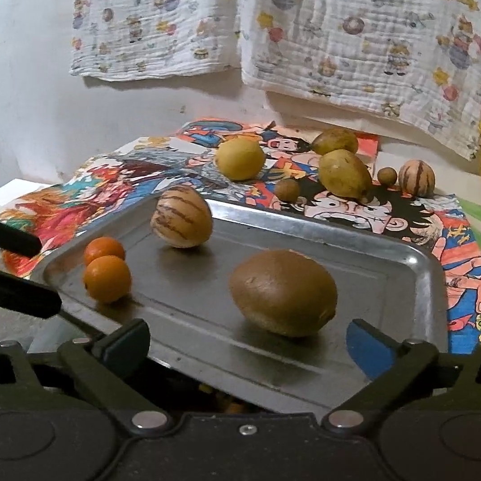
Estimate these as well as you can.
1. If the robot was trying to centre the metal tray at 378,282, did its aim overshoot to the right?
No
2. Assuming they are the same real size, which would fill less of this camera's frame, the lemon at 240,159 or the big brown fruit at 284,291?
The lemon
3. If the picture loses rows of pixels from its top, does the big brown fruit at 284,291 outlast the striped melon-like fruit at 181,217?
Yes
